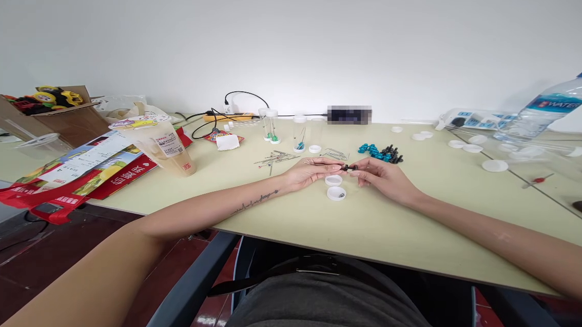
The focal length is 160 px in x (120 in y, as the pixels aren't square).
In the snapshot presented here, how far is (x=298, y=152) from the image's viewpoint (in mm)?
463

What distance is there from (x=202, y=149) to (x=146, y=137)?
0.732 feet

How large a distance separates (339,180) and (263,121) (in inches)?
16.21

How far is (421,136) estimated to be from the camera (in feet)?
1.679

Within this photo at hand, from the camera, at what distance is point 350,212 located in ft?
0.929

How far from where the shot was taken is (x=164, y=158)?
0.319 meters

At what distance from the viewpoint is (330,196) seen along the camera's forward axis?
1.045ft

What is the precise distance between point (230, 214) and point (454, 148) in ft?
2.015

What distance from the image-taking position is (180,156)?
341 millimetres

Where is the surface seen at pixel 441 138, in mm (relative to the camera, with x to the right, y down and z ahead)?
(472, -105, 516)

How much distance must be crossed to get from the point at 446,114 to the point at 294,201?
2.171ft

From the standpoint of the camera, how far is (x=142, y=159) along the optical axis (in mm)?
411

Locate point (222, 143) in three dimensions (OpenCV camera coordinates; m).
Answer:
(-0.215, -0.082, 0.497)

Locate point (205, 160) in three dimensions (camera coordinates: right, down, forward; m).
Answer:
(-0.236, -0.012, 0.441)

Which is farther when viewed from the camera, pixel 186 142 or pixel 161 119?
pixel 186 142

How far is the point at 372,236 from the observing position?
0.254 metres

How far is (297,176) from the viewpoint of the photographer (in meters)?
0.311

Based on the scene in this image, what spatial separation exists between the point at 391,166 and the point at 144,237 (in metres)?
0.386

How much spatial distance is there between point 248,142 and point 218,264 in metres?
0.399
